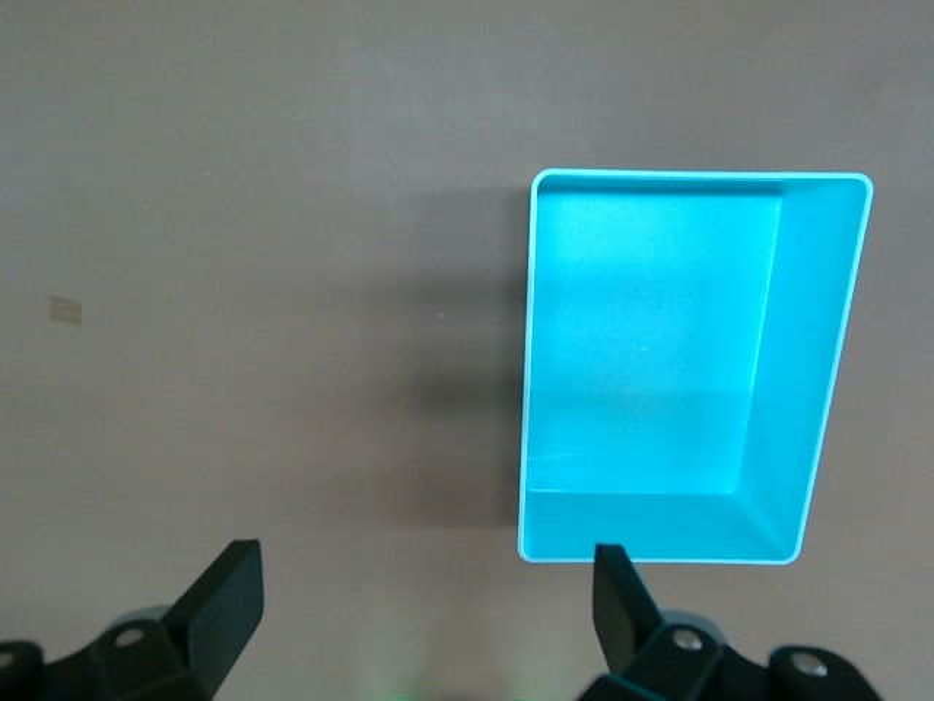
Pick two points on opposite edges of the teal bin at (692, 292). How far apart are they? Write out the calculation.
Physical size ≈ 25.1 cm
Opposite edges: (526, 361), (835, 373)
Apparent size = √((835 - 526)² + (373 - 361)²) = 309 px
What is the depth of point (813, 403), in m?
0.451
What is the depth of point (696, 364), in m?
0.535
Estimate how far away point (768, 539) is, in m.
0.502
